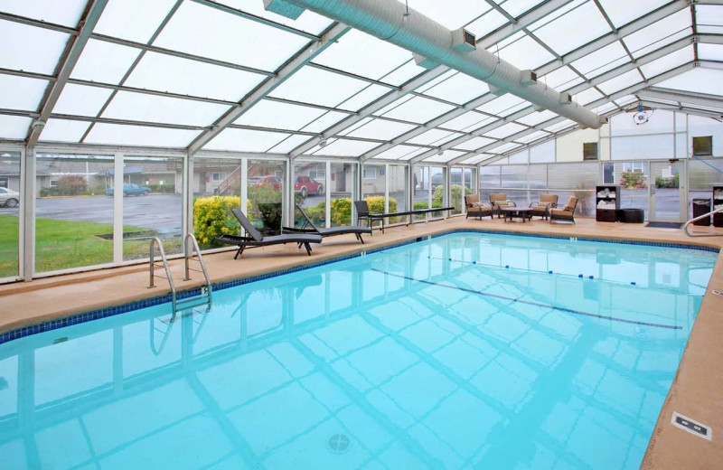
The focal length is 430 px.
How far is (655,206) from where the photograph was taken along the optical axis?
46.3 ft

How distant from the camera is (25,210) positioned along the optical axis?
233 inches

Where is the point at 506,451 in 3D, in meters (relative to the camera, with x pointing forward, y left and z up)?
(2.62, -0.88, -1.32)

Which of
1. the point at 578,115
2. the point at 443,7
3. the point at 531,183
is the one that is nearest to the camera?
the point at 443,7

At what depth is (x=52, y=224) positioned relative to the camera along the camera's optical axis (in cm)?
659

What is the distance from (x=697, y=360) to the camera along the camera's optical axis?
303 cm

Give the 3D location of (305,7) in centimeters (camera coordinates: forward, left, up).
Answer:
(387, 51, 204)

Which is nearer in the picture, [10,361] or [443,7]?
[10,361]

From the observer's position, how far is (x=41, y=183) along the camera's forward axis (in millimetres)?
6242

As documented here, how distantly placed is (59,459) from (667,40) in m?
11.4

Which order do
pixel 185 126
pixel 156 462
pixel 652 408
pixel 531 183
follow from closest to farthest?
pixel 156 462 < pixel 652 408 < pixel 185 126 < pixel 531 183

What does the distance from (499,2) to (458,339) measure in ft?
15.3

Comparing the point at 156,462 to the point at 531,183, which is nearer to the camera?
the point at 156,462

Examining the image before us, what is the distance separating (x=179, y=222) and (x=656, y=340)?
293 inches

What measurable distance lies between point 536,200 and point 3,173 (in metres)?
15.7

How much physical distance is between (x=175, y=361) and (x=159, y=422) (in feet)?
3.66

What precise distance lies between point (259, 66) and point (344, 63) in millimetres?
1272

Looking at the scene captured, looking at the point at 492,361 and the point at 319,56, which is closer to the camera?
the point at 492,361

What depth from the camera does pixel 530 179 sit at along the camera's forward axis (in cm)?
1639

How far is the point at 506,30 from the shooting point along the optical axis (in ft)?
22.1

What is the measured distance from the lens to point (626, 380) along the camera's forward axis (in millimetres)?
3492

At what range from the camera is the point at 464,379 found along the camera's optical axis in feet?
11.7

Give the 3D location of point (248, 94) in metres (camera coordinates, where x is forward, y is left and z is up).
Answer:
(6.53, 1.72, 2.13)
